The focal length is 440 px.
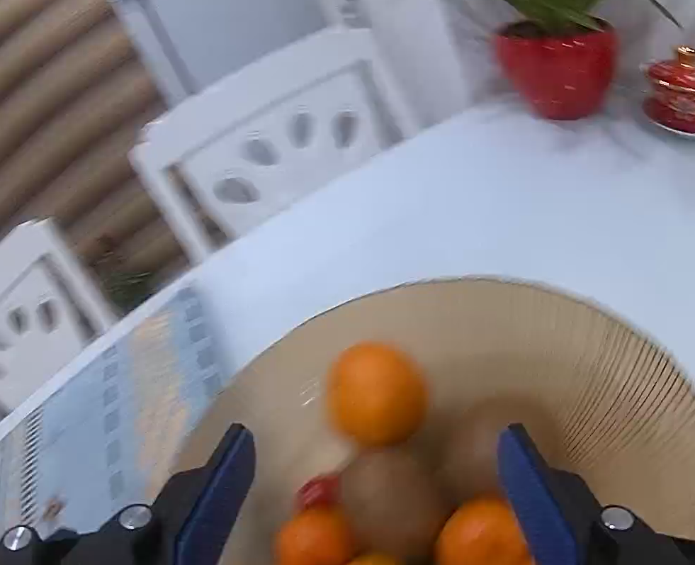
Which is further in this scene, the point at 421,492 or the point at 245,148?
the point at 245,148

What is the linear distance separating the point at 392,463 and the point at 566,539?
13.5 centimetres

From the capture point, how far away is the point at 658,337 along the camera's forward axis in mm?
233

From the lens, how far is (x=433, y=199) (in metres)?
0.433

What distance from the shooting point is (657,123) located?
14.17 inches

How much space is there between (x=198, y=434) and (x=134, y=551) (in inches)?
6.83

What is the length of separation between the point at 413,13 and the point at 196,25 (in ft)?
1.825

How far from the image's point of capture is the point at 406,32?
0.590 meters

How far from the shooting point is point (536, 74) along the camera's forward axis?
0.426 m

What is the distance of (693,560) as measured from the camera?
5.3 cm

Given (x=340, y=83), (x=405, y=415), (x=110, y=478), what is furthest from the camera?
(x=340, y=83)

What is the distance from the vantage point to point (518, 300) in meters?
0.215

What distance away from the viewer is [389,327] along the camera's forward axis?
0.248 meters

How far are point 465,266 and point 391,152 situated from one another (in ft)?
0.840

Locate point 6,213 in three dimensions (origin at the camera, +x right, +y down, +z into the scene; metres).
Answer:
(-1.368, -0.309, 1.344)

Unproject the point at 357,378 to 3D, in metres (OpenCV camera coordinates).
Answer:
(0.005, 0.046, 0.210)

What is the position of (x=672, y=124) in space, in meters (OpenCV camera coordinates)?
(0.339, -0.178, 0.348)

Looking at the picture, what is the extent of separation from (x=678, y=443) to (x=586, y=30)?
0.452 meters

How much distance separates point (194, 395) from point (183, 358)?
56 mm

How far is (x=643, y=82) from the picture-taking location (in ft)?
1.463

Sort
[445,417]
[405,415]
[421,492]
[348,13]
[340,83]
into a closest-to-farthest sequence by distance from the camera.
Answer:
1. [421,492]
2. [405,415]
3. [445,417]
4. [340,83]
5. [348,13]

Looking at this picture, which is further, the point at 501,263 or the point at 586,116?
the point at 586,116

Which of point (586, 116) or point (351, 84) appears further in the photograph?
point (351, 84)
